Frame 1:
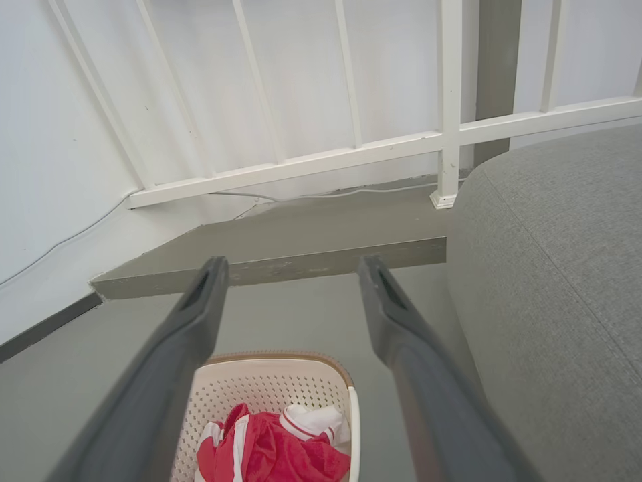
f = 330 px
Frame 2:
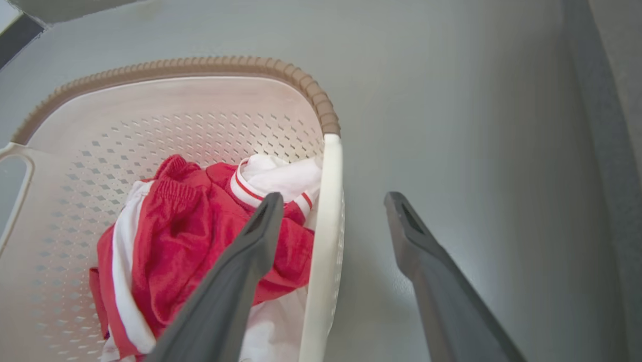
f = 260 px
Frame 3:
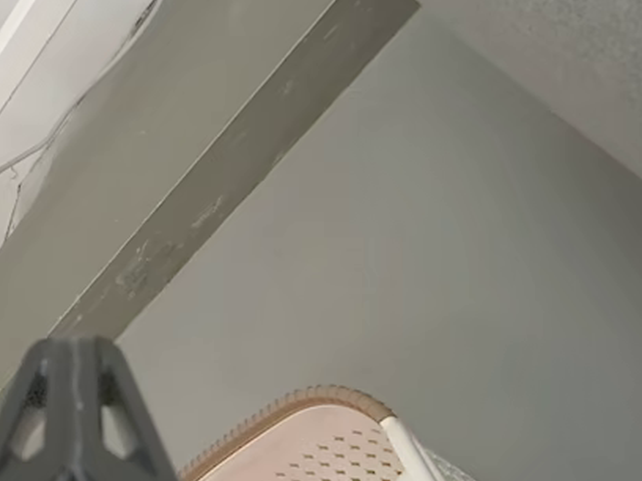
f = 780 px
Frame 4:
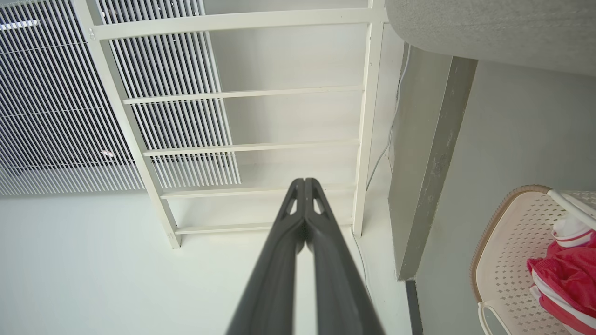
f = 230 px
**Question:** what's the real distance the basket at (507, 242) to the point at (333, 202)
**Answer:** 69.5 centimeters

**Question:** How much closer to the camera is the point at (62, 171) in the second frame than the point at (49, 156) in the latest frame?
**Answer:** 76.2 centimeters

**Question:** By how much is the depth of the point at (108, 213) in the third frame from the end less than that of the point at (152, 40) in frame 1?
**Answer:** 35.1 centimeters

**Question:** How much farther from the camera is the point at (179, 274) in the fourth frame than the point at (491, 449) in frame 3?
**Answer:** 47.4 centimeters

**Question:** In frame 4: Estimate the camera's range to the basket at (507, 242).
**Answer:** 41.6 centimeters

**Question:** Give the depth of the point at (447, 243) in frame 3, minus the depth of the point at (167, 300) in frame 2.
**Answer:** 42.5 centimeters

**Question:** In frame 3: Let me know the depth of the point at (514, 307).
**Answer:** 56.8 centimeters

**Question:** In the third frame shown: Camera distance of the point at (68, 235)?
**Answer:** 87.7 centimeters

